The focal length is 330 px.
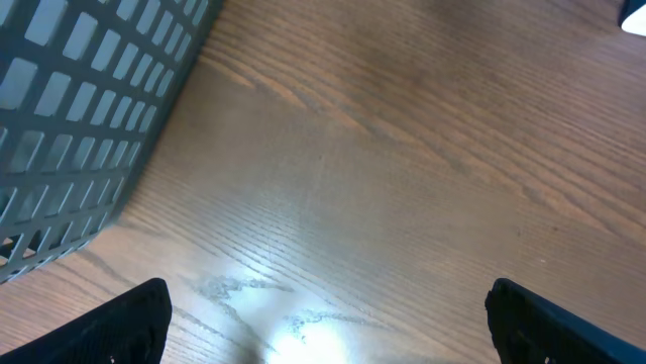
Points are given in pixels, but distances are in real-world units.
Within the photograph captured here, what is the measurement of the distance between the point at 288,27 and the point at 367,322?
0.325m

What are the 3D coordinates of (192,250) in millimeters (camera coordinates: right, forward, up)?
(-145, 354, -73)

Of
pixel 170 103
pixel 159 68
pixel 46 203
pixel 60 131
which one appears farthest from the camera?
pixel 170 103

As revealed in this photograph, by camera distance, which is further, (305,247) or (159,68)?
(305,247)

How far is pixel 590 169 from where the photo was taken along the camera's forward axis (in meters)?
0.341

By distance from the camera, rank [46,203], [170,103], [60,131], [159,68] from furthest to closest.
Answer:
[170,103], [159,68], [46,203], [60,131]

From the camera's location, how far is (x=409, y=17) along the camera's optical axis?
343 mm

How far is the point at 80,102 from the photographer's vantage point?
0.673 feet

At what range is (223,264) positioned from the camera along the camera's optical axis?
0.354 m

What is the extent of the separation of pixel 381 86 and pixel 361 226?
5.89 inches

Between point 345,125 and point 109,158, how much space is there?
0.218 m

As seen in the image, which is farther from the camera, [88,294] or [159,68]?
[88,294]

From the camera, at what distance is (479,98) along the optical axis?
0.343 m

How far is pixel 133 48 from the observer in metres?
0.230

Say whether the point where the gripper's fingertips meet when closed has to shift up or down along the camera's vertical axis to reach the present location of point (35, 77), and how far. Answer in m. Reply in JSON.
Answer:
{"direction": "up", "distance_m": 0.088}

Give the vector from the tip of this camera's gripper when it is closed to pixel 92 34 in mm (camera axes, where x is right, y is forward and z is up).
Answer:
(-135, 94, 120)

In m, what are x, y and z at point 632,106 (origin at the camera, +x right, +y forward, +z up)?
(0.320, 0.338, 0.079)

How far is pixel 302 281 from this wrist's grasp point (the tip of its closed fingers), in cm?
26.8

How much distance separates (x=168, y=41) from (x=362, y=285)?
0.965 ft

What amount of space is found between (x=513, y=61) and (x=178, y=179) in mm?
377

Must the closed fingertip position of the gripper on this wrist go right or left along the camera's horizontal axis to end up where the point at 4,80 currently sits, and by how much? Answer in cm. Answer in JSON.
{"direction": "left", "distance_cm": 15.1}

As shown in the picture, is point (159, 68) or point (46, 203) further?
point (159, 68)

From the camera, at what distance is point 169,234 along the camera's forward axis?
0.355m

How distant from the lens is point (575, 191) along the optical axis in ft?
1.121

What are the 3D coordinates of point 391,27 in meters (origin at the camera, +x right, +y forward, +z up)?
(0.069, 0.344, 0.163)

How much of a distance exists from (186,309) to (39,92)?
26.1 cm

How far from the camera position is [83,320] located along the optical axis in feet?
0.231
